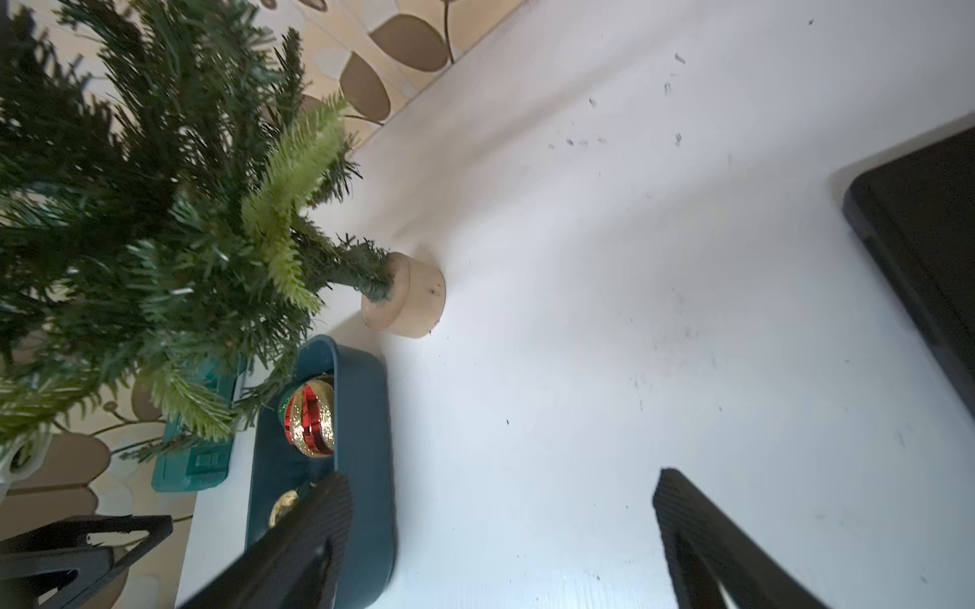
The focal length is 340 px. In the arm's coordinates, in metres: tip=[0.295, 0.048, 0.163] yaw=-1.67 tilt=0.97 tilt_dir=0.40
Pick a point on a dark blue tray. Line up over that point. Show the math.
Dark blue tray: pixel (363, 455)
Going straight down, the gripper lands at: (644, 459)
Gap right in the picture: about -0.246 m
Gap up in the picture: about -0.005 m
Picture right, in the arm's axes = (cos(yaw), sin(yaw)) = (cos(-1.67), sin(-1.67)) = (-0.099, -0.995)
Picture up, in the arm's axes = (-sin(yaw), cos(yaw)) = (0.995, -0.099)
Move = gap right * picture right + gap up * picture up = -0.246 * (-0.099, -0.995) + (-0.005) * (0.995, -0.099) = (0.019, 0.245) m
Goal = tip + move = (0.295, 0.048) + (0.019, 0.245) = (0.314, 0.293) m
Length of the move = sqrt(0.019^2 + 0.245^2) = 0.246 m
Lined up already (within 0.02 m)? 0.246 >= 0.02, so no
